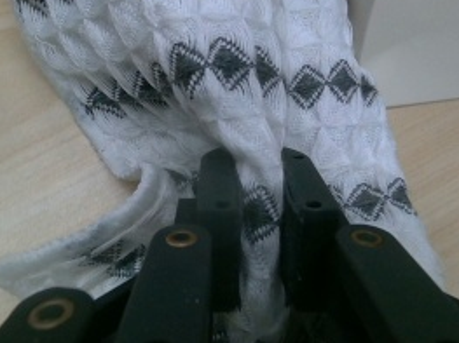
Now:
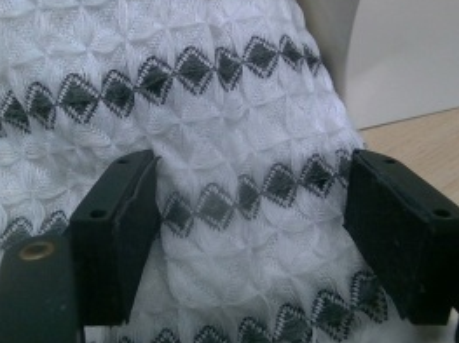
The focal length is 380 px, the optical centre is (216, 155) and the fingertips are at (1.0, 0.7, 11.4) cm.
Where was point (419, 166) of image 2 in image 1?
[438, 144]
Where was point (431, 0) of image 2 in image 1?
out of view
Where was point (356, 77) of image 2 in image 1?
[371, 58]
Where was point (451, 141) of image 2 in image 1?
out of view
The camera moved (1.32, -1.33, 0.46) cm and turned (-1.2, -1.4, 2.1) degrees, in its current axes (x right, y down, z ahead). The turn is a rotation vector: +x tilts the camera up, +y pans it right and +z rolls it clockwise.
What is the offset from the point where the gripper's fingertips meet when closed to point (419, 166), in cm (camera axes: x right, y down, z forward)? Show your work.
Same point in image 1: (438, 144)
Lens distortion: small
Without the rotation = (438, 144) rotated by (1.2, 1.4, -2.1) degrees = (450, 127)
Disparity in y = 127 - 166 = -39 px
Pixels from centre = 127 - 155 = -28 px
Depth = (focal length * move down - pixels from centre * move ahead) / disparity = (380 * (-1.33) - (-28) * 0.46) / (-39) = (-505.4 - (-12.88)) / (-39) = -492.52 / (-39) = 12.6 cm
Right of the camera = (x - centre x) * depth / focal length = (419 - 216) * 12.6 / 380 = 6.7 cm
Down from the camera = (y - centre y) * depth / focal length = (166 - 155) * 12.6 / 380 = 0.4 cm
Offset = (right, down, depth) - fingertips = (6.7, 0.4, 12.6) - (1.0, 0.7, 11.4) = (5.7, -0.3, 1.2) cm
Between the fingers? no
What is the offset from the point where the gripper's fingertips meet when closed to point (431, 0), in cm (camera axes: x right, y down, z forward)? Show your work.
Same point in image 1: out of view, so can't triangulate
Depth ~ 14.8 cm
Right of the camera = (x - centre x) * depth / focal length = (431 - 216) * 14.8 / 380 = 8.4 cm
Down from the camera = (y - centre y) * depth / focal length = (0 - 155) * 14.8 / 380 = -6.0 cm
Offset = (right, down, depth) - fingertips = (8.4, -6.0, 14.8) - (1.0, 0.7, 11.4) = (7.4, -6.7, 3.4) cm
Between the fingers? no
